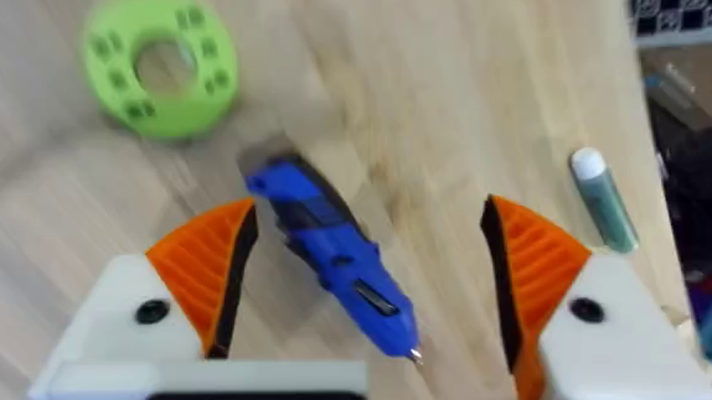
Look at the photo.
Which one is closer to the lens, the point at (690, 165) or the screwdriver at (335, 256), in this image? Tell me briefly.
the screwdriver at (335, 256)
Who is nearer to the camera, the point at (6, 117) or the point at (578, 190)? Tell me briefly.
The point at (6, 117) sits closer.
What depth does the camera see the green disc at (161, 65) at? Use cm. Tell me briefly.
It's about 29.7cm away.
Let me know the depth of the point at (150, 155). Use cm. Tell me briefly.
31.1cm from the camera.
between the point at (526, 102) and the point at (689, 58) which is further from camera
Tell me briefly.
The point at (689, 58), by depth.
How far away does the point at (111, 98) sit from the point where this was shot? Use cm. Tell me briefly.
Roughly 27.6cm.
